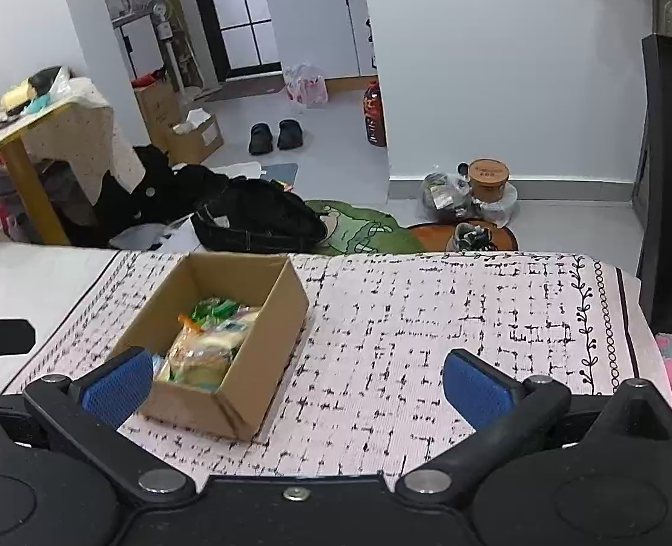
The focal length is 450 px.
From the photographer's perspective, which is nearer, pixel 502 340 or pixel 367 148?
pixel 502 340

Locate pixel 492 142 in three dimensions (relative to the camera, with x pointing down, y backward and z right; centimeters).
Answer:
(-43.0, -142.0, 53.5)

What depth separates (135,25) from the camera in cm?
242.6

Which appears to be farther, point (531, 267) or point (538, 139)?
point (538, 139)

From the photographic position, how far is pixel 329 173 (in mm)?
1831

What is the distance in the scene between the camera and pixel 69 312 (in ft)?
2.16

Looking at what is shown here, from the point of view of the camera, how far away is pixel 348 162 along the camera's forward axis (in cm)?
187.4

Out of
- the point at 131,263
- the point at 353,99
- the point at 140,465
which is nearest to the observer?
the point at 140,465

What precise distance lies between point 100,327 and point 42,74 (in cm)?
65.5

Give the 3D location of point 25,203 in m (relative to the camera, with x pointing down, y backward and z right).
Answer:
(-0.183, -1.044, -0.870)

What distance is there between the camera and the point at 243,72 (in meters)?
3.16

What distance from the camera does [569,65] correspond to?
3.818 ft

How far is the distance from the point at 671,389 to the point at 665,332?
7.7cm

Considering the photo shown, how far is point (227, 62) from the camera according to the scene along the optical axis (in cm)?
312.9

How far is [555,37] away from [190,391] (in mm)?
1360

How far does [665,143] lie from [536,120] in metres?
1.09

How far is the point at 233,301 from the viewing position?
593 millimetres

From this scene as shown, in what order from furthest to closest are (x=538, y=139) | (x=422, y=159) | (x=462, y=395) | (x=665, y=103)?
(x=422, y=159) → (x=538, y=139) → (x=665, y=103) → (x=462, y=395)

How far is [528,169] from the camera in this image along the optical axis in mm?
1445

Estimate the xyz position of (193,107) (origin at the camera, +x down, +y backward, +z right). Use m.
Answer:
(-1.141, -2.868, -0.975)

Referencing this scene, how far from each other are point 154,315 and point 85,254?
0.39 meters

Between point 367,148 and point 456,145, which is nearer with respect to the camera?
point 456,145

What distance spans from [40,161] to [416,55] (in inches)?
53.46
